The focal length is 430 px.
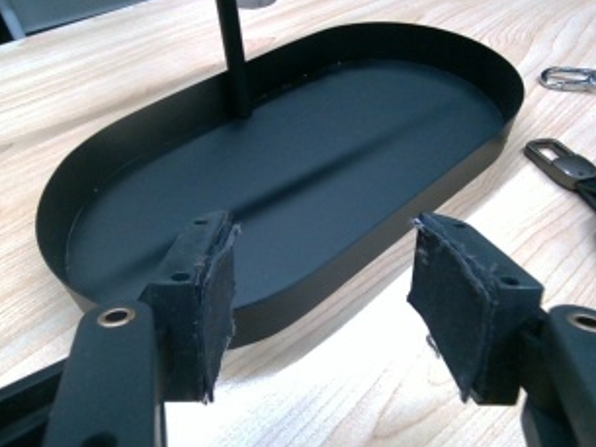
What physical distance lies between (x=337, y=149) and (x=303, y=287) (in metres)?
0.120

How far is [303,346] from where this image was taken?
0.178 metres

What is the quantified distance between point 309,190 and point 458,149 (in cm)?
9.8

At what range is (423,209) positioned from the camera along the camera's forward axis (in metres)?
0.215

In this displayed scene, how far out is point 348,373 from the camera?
0.170 metres

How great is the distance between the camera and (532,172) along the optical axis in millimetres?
249

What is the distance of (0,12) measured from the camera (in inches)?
45.64

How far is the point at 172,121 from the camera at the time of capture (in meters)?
0.262

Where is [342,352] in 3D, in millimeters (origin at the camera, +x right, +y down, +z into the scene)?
(18, 53, 176)

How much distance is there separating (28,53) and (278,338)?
1.197 feet

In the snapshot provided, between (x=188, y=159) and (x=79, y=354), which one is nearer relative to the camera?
(x=79, y=354)

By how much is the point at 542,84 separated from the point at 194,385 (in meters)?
0.334

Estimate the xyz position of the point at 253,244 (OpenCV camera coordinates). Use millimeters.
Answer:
(-23, 11, 213)

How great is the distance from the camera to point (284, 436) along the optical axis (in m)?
0.155

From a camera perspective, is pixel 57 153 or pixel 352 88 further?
pixel 352 88

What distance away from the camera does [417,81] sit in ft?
1.039

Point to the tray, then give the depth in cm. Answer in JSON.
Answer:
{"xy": [309, 153], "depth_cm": 26.1}
